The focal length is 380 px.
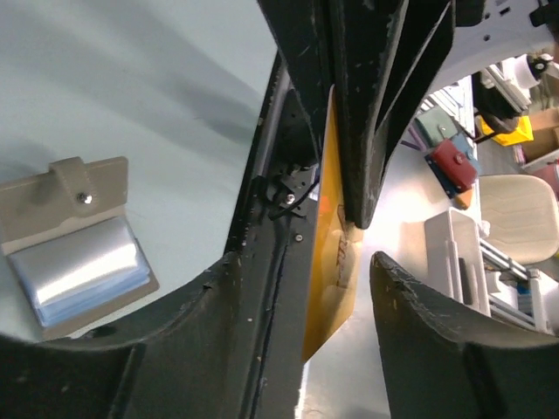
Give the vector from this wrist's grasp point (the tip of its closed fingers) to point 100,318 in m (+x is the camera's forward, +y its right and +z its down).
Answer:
(0.210, -0.175, 0.081)

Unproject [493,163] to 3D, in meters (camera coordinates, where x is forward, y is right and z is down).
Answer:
(2.941, 1.761, -0.377)

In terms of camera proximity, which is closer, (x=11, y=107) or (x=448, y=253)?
(x=11, y=107)

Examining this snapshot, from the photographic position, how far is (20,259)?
33.2 centimetres

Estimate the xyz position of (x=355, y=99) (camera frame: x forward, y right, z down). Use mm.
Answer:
(106, 22, -31)

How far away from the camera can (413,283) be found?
0.104 m

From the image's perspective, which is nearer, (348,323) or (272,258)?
(272,258)

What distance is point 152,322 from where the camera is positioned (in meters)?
0.080

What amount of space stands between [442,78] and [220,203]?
0.929ft

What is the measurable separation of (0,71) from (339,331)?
47.7 centimetres

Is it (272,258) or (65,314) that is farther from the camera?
(272,258)

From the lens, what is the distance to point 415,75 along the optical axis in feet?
0.445

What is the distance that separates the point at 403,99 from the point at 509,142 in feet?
11.259

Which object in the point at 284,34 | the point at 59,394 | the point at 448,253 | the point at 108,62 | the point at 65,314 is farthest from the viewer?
the point at 448,253

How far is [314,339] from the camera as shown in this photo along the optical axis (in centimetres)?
11.9

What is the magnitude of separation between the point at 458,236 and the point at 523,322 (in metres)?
0.320

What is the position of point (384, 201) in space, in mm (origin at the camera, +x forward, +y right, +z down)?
(655, 188, -15)

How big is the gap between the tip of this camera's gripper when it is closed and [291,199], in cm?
37.3

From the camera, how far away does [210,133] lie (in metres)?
0.486

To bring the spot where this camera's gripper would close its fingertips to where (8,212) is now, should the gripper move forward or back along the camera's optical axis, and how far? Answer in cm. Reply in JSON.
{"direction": "forward", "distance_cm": 15.1}

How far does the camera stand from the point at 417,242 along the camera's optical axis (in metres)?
0.680

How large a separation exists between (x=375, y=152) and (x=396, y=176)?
1.980ft

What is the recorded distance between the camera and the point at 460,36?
0.329m

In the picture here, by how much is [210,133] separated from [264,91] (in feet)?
0.419

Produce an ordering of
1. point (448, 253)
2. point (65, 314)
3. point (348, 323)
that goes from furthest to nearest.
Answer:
1. point (448, 253)
2. point (348, 323)
3. point (65, 314)

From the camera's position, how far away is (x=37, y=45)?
39.5cm

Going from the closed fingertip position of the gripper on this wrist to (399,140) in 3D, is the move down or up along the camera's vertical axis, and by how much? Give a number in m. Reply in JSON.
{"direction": "up", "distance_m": 0.045}
